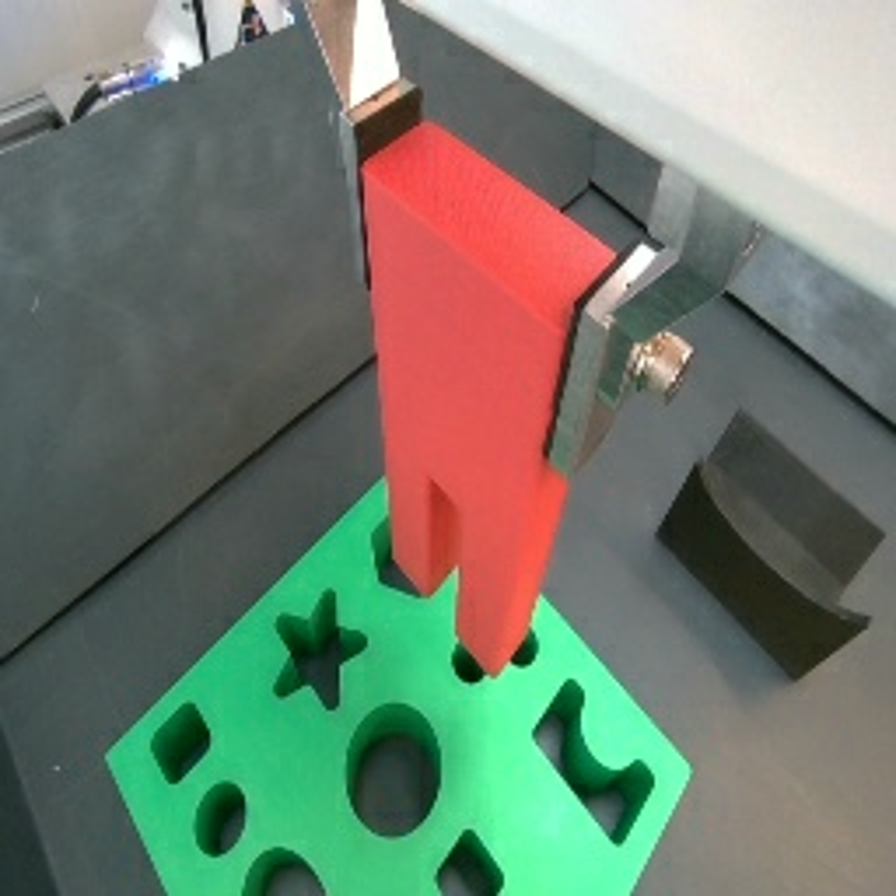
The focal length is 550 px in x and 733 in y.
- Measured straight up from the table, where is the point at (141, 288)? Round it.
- Around 10 centimetres
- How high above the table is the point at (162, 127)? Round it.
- Around 15 centimetres
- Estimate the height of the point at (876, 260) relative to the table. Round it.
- Around 33 centimetres
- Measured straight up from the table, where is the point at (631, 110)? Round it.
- Around 33 centimetres
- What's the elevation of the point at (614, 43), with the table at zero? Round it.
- Around 33 centimetres
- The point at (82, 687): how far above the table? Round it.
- Around 0 centimetres
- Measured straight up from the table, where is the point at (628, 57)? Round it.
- Around 33 centimetres
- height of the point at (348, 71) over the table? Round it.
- Around 30 centimetres
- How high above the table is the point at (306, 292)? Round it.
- Around 5 centimetres
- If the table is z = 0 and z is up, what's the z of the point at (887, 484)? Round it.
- Around 0 centimetres
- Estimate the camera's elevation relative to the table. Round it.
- Around 36 centimetres
